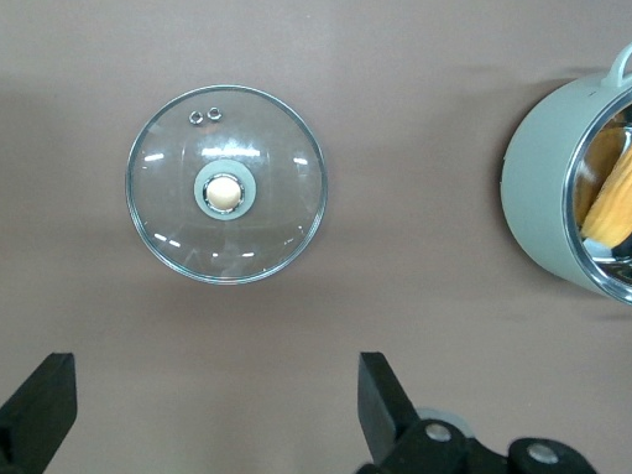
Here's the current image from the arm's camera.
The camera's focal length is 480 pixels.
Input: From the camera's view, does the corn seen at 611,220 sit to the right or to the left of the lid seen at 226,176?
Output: right
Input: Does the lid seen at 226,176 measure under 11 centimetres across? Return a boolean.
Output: false
